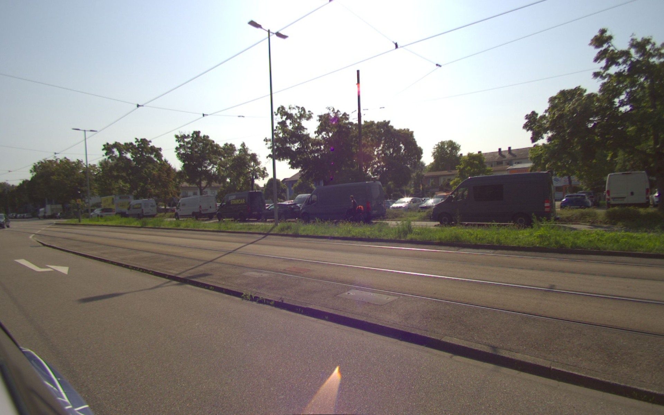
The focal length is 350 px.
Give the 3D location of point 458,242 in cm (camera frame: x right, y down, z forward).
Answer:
(390, 104, 1023)

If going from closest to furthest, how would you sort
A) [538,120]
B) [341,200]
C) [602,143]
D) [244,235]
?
[244,235]
[602,143]
[538,120]
[341,200]

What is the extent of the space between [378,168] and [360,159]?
23536 mm

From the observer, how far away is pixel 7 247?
563 inches

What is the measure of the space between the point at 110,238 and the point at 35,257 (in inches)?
253

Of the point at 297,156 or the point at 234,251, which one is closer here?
the point at 234,251

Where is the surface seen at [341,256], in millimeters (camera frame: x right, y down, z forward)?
(380, 1249, 8845)

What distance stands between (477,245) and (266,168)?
95.7 ft

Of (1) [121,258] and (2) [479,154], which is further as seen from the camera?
(2) [479,154]

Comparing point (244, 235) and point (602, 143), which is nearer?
point (244, 235)

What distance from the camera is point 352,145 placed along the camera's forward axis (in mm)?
27029

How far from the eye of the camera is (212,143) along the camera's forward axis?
1521 inches

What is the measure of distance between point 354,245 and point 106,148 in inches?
2161

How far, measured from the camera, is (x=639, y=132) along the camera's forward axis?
17.9 meters

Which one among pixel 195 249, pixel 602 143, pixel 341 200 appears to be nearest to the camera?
pixel 195 249

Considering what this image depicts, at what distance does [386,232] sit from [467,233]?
2.84m

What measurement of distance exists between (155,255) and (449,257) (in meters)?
8.21

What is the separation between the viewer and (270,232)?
51.7 feet

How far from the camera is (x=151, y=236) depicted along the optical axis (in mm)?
17000

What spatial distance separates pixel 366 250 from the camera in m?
9.84

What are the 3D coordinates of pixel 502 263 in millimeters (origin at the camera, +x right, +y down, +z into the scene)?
(3785, 1190, 7450)

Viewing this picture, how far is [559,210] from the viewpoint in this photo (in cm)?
1822

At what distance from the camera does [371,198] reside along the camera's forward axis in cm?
2184
